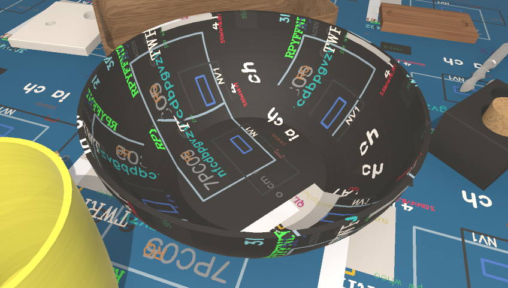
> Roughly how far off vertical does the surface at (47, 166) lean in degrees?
around 1°
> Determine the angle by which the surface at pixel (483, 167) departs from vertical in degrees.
around 0°
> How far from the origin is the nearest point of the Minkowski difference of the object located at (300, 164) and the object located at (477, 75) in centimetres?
around 15.5 cm
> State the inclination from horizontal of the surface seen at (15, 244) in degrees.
around 85°
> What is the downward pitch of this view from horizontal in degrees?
around 46°
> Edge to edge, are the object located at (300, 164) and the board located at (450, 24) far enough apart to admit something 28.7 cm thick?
no
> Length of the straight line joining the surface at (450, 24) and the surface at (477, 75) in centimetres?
around 12.4 cm
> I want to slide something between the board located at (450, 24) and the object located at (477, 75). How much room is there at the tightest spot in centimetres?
around 2.7 cm
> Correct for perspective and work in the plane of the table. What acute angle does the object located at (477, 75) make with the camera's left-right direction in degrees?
around 45°
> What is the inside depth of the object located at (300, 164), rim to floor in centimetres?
around 8.2 cm
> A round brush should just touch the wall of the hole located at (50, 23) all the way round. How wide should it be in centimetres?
around 1.2 cm
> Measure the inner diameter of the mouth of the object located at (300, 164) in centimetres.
around 21.4 cm
